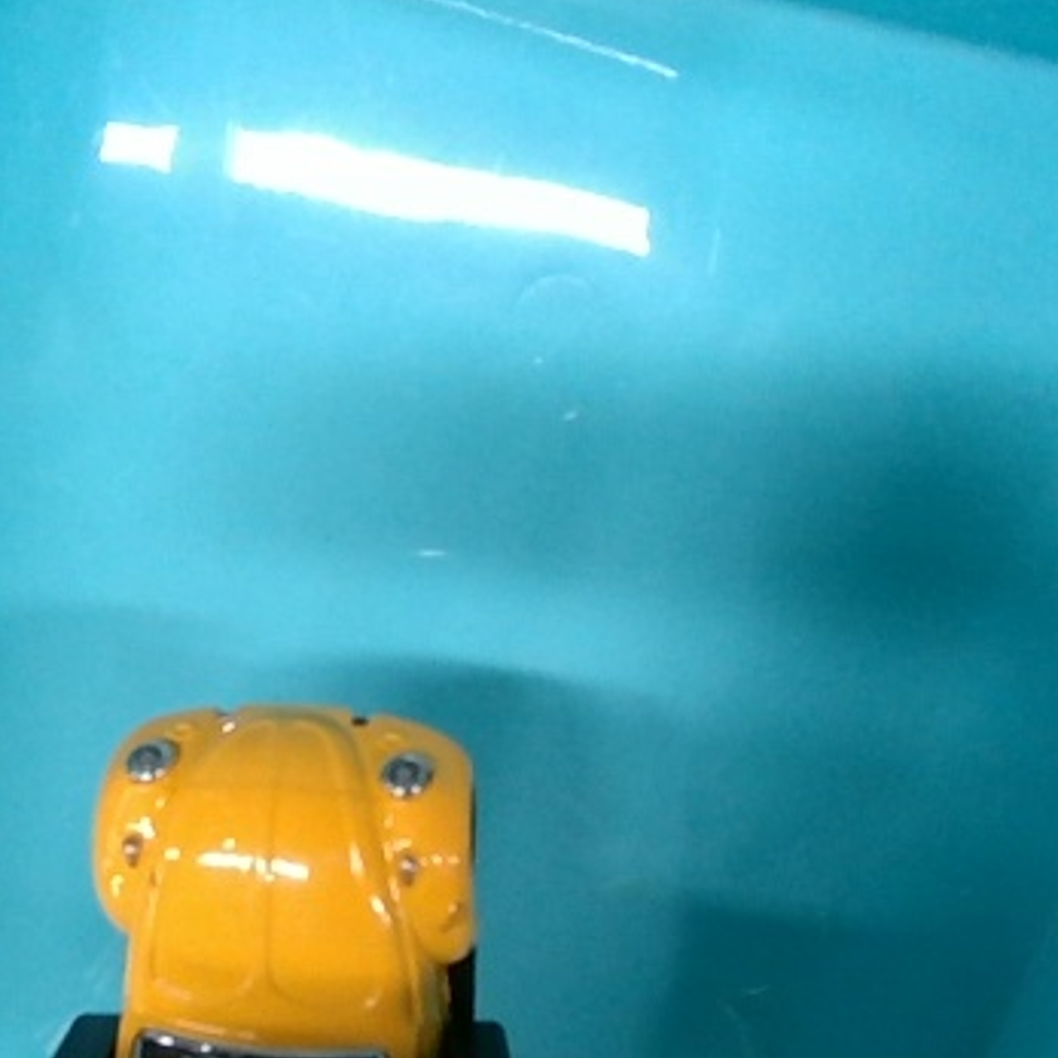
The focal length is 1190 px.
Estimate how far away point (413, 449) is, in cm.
19.3
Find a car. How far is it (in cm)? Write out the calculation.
Location: (278, 843)
Endpoints: (117, 1051), (437, 1051)
Span in pixels = 437 - 117 = 320 px
Actual span ≈ 3.9 cm
Depth = focal length · actual span / span in pixels = 1190 · 3.9 / 320 = 14.5 cm
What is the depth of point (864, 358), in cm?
17.7
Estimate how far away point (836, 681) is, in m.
0.192
